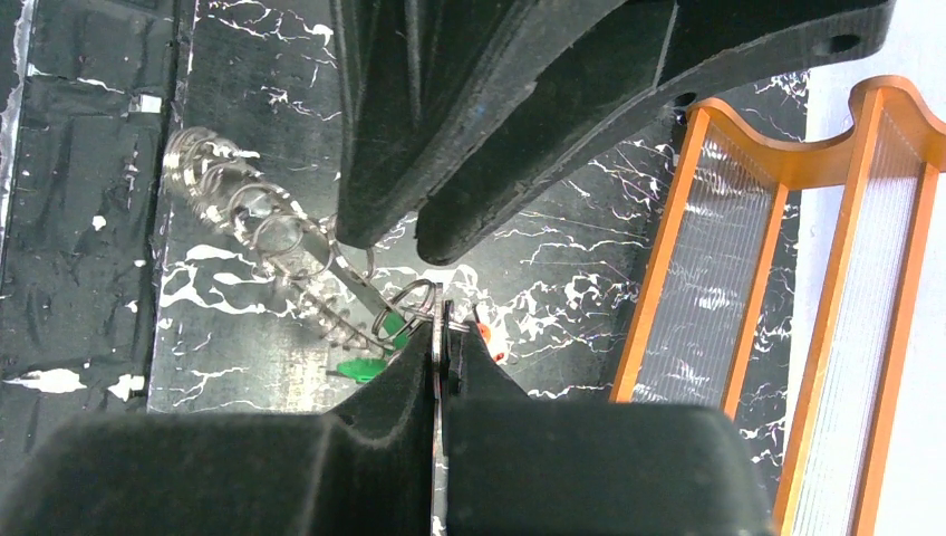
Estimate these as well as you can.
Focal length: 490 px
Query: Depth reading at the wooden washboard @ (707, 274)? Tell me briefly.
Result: About 53.2 cm from the camera.
